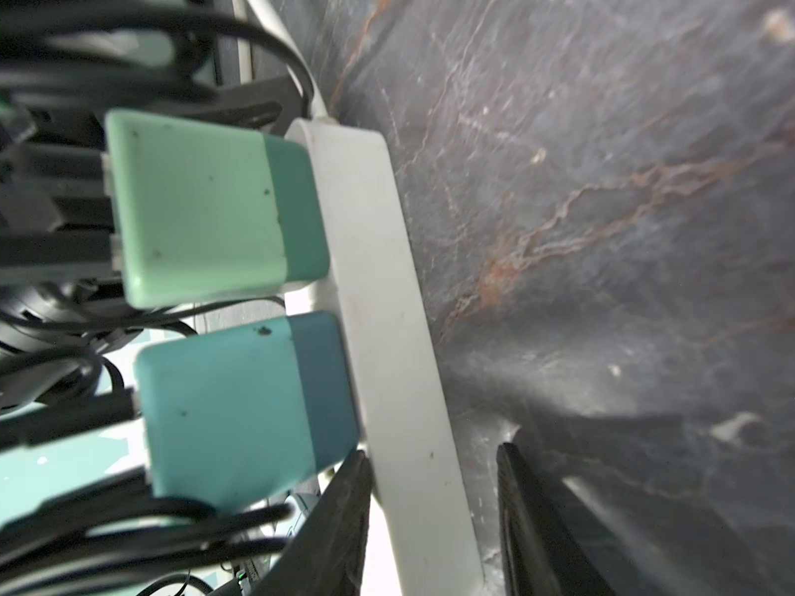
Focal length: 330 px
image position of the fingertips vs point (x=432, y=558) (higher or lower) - higher
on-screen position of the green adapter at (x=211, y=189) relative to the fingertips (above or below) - above
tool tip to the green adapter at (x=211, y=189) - 9.2 centimeters
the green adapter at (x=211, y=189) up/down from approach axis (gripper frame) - 7.2 centimeters up
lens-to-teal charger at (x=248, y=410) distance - 7.8 centimeters
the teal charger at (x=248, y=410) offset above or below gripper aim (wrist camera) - 2.9 centimeters up
